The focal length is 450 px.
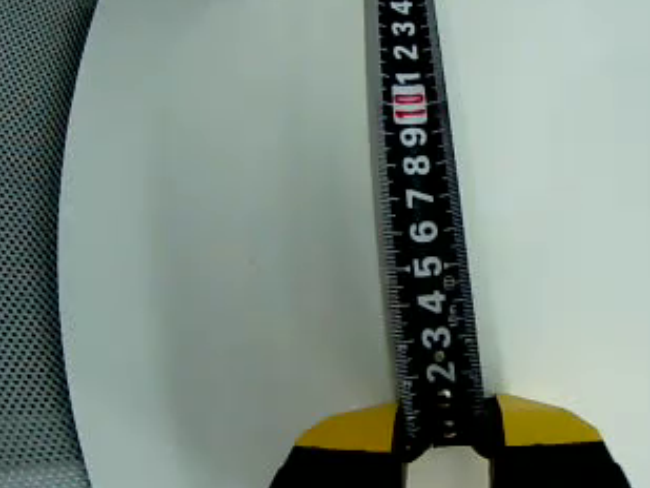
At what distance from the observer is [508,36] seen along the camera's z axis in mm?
135

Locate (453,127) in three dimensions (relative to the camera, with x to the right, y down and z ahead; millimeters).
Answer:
(41, -38, 137)

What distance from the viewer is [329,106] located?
0.499 feet

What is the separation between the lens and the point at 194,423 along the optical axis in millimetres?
155

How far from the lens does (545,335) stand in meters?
0.12

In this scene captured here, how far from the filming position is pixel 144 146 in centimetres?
17.8

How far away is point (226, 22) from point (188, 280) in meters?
0.11

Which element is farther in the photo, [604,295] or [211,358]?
[211,358]

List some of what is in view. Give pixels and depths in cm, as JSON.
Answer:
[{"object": "blade", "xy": [415, 135], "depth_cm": 12.7}]

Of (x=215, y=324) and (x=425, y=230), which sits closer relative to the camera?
(x=425, y=230)

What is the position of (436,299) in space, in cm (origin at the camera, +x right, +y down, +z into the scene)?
(3.0, 1.6, 11.9)

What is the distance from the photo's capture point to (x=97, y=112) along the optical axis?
0.19 m

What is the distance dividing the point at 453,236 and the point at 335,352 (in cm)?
5.3

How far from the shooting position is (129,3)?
0.20m

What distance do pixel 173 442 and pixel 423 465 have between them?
0.10 metres

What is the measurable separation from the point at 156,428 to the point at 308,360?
0.249ft

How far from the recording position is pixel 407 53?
0.13 meters

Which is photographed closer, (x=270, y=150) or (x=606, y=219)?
(x=606, y=219)
